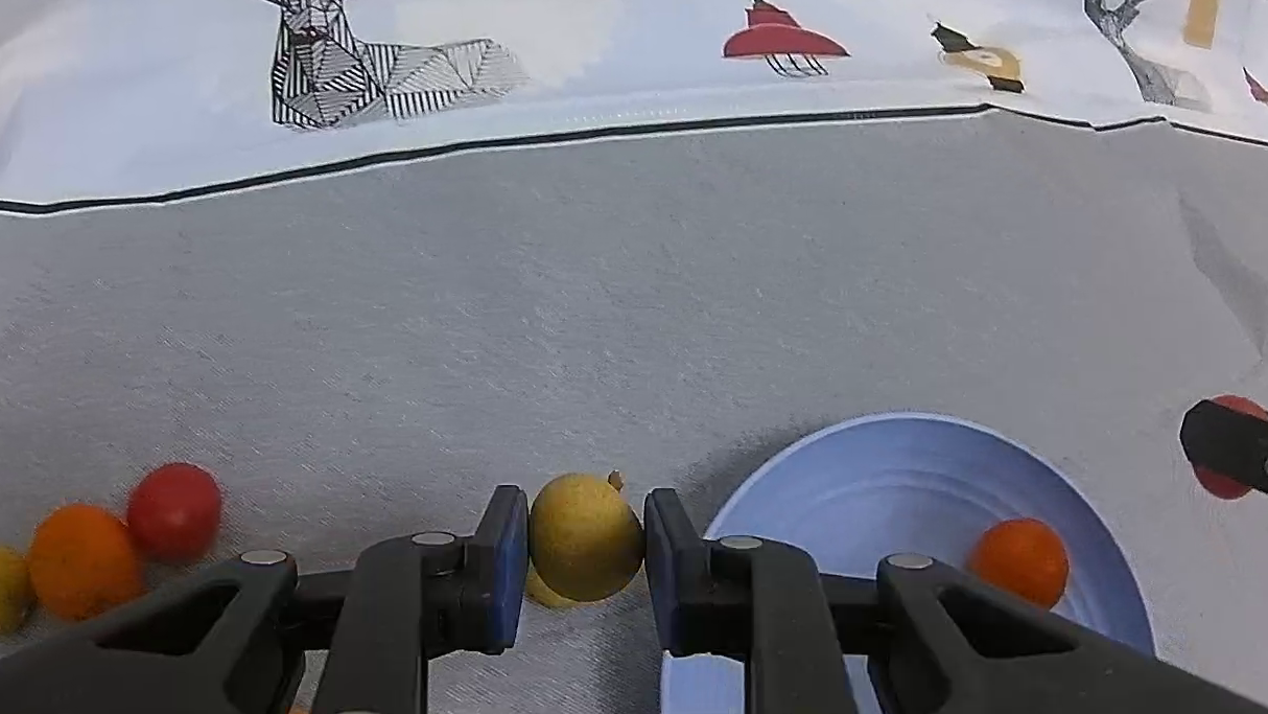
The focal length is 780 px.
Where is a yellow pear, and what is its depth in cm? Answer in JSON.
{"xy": [586, 535], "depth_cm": 13.8}
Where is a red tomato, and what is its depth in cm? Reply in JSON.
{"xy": [175, 509], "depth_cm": 20.7}
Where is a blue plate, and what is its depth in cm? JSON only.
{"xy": [905, 467], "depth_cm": 26.4}
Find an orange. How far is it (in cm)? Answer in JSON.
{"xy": [1019, 561], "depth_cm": 23.3}
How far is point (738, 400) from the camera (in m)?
0.285
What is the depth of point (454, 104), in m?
0.348
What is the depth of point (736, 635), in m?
0.098
